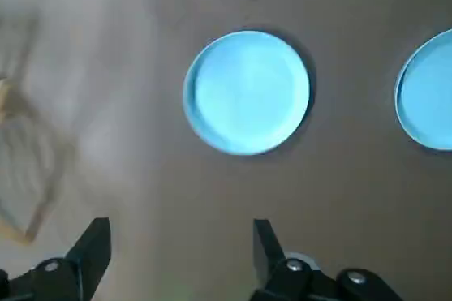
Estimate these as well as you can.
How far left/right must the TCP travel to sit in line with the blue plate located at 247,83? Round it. 0.08 m right
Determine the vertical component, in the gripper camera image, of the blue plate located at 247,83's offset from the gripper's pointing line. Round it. 0.07 m up
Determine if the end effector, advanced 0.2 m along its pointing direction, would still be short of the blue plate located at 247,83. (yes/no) Yes
